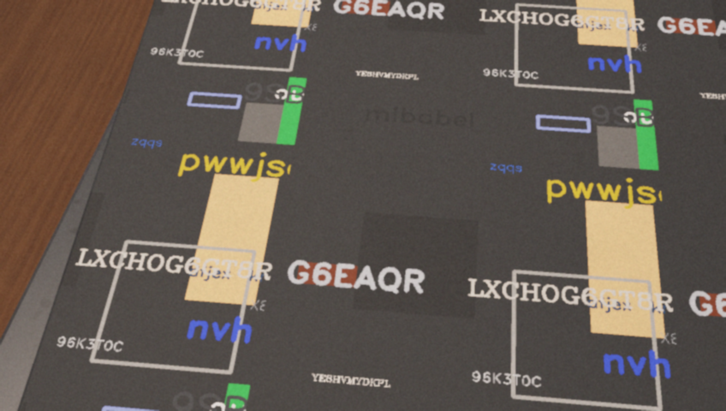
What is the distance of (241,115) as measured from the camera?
0.754ft

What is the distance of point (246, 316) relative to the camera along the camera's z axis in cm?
19.7

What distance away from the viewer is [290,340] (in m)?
0.194

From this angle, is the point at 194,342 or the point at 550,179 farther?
the point at 550,179

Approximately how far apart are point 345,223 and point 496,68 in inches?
2.27

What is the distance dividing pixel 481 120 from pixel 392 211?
0.109 ft

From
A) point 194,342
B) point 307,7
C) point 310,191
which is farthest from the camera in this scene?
point 307,7

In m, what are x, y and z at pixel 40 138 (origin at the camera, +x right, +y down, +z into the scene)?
(-0.440, -0.092, 1.362)

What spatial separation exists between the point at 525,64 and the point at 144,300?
4.15 inches

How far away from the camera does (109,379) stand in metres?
0.189

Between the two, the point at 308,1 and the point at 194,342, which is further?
the point at 308,1

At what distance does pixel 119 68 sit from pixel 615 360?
133.3 centimetres

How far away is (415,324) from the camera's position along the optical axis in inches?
7.71

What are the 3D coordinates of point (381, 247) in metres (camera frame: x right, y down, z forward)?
(0.004, 0.009, 0.207)

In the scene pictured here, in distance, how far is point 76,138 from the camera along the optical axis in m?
1.361

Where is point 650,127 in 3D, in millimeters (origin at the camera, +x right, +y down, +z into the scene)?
(65, -18, 226)

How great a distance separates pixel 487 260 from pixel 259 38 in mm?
83

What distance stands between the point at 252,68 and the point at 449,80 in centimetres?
4.7

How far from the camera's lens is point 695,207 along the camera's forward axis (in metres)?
0.213

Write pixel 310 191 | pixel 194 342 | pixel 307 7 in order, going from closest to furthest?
pixel 194 342, pixel 310 191, pixel 307 7

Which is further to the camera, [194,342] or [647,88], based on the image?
[647,88]

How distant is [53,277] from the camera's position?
278 mm

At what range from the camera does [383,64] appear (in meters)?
0.239
